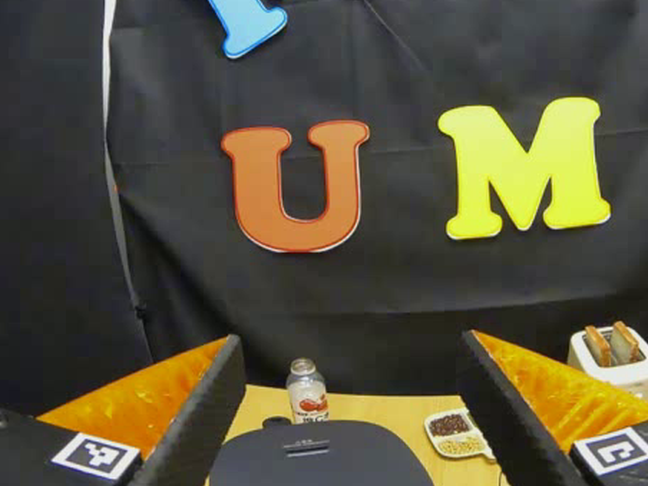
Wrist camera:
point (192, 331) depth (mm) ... 1047
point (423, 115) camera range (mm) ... 832
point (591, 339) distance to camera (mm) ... 609
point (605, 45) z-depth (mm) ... 702
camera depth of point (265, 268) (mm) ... 941
